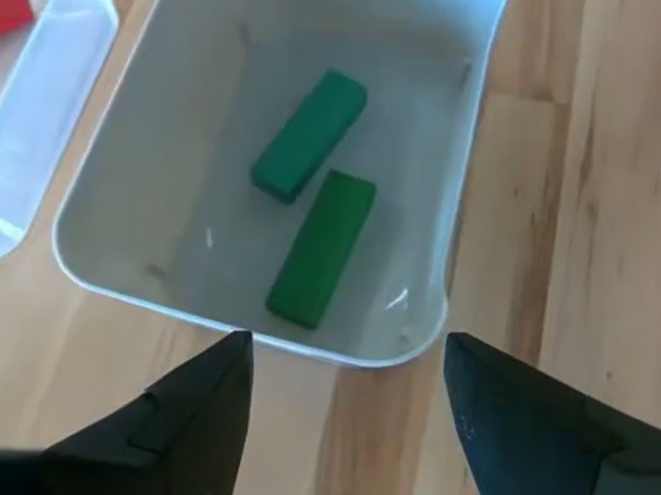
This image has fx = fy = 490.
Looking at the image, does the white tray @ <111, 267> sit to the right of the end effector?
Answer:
No
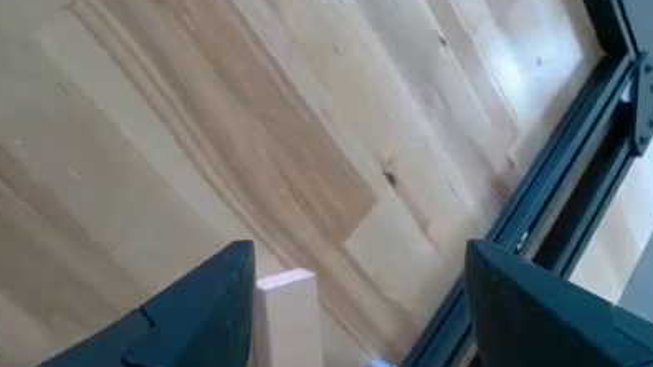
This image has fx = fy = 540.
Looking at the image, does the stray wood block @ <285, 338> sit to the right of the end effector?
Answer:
No
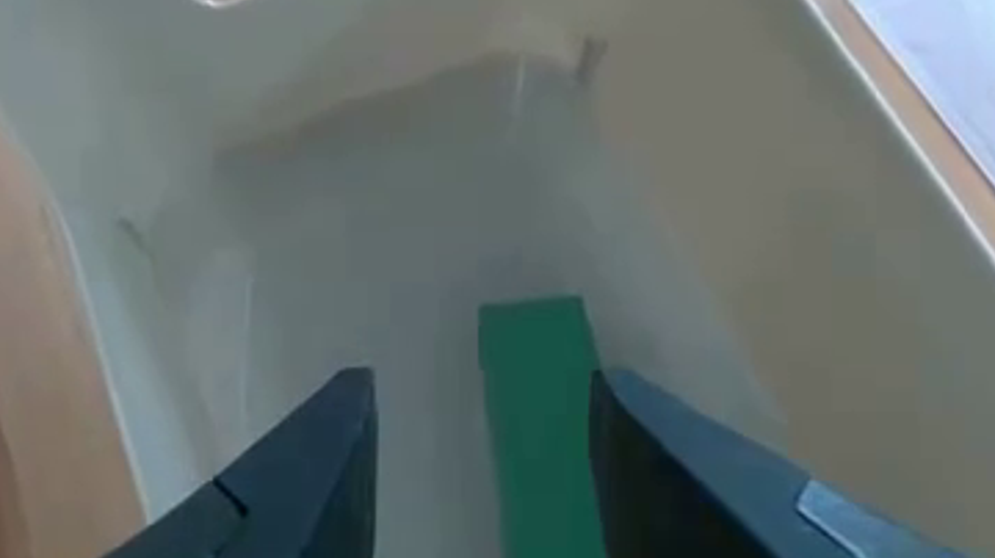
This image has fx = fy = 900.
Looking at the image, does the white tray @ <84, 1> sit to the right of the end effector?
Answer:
No
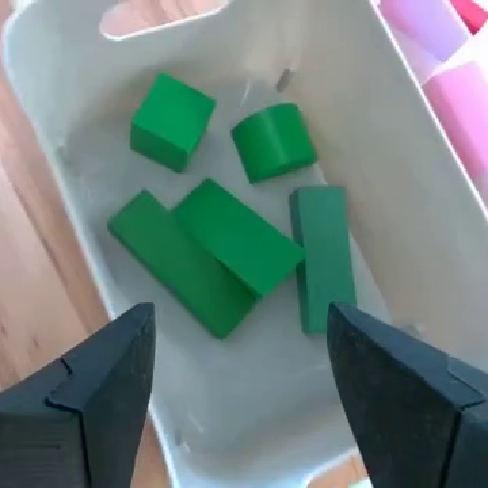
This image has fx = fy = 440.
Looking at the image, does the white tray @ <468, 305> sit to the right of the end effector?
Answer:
Yes
